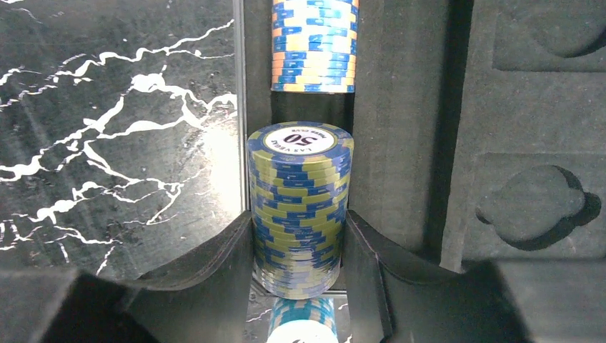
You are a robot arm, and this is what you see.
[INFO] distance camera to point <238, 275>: 10.3cm
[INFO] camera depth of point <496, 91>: 14.7cm
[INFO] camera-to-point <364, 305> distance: 9.5cm
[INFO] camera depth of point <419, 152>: 17.6cm
